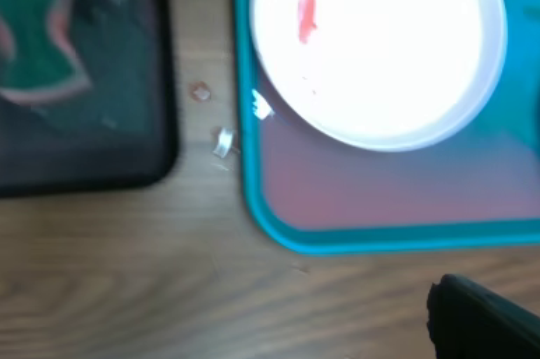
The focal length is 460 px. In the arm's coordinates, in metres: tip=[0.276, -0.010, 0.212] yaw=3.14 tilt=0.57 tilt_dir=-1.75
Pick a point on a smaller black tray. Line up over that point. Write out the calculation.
Smaller black tray: pixel (14, 159)
Where the gripper would land: (174, 215)
Error right in the image ≈ -0.107 m
Error up in the image ≈ 0.037 m
Image right, in the arm's axes = (cos(yaw), sin(yaw)) = (cos(3.14), sin(3.14)) = (-1.000, 0.002)
Image up, in the arm's axes = (-sin(yaw), cos(yaw)) = (-0.002, -1.000)
Move = error right * image right + error up * image up = -0.107 * (-1.000, 0.002) + 0.037 * (-0.002, -1.000) = (0.107, -0.037) m
Goal = tip + move = (0.276, -0.010) + (0.107, -0.037) = (0.383, -0.047) m
Distance to move = sqrt(0.107^2 + (-0.037)^2) = 0.113 m
Lined up before the move (within 0.02 m)? 0.113 >= 0.02, so no
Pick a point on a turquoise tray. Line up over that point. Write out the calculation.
Turquoise tray: pixel (393, 195)
Where the gripper would land: (174, 215)
Error right in the image ≈ 0.159 m
Error up in the image ≈ 0.015 m
Image right, in the arm's axes = (cos(yaw), sin(yaw)) = (cos(3.14), sin(3.14)) = (-1.000, 0.002)
Image up, in the arm's axes = (-sin(yaw), cos(yaw)) = (-0.002, -1.000)
Move = error right * image right + error up * image up = 0.159 * (-1.000, 0.002) + 0.015 * (-0.002, -1.000) = (-0.159, -0.015) m
Goal = tip + move = (0.276, -0.010) + (-0.159, -0.015) = (0.117, -0.025) m
Distance to move = sqrt((-0.159)^2 + (-0.015)^2) = 0.160 m
Lined up before the move (within 0.02 m)? 0.160 >= 0.02, so no
